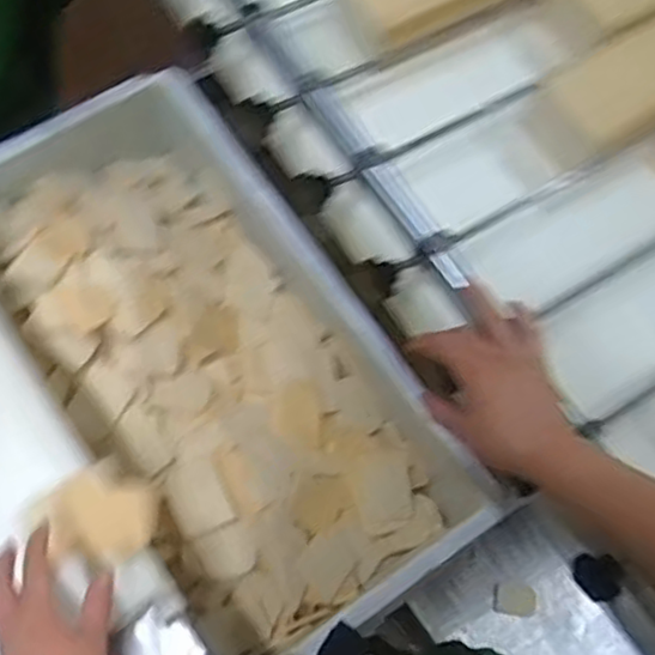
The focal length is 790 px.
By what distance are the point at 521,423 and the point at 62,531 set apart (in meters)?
0.356

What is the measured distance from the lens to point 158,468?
2.721 ft

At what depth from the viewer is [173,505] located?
2.696 ft

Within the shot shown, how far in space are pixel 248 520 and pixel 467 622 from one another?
0.879 meters

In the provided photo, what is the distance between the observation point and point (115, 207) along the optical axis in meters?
0.904

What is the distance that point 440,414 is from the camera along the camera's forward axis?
0.609 meters

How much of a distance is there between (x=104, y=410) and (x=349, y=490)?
0.291m

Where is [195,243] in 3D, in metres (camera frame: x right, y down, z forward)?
(-0.163, -0.102, 0.976)

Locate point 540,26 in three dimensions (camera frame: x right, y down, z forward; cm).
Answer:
(20.9, -29.9, 85.4)

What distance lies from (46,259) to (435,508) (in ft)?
1.695

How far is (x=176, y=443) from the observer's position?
0.836 m

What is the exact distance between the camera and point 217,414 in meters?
0.859

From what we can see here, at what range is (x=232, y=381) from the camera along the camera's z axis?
916 millimetres

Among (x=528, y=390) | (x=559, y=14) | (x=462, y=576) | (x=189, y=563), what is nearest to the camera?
(x=528, y=390)

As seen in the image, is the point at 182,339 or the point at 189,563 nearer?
the point at 189,563

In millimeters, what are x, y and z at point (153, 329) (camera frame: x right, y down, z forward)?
(-193, 3, 868)

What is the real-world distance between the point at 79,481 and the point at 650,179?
589 mm

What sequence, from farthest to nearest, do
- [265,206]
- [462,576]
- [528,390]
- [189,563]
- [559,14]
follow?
[462,576] > [265,206] > [559,14] > [189,563] > [528,390]

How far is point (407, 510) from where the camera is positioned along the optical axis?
3.002 ft

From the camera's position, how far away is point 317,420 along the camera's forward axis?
2.988ft

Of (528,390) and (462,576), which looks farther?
(462,576)

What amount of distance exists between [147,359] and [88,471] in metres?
0.253

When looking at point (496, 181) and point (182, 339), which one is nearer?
point (496, 181)
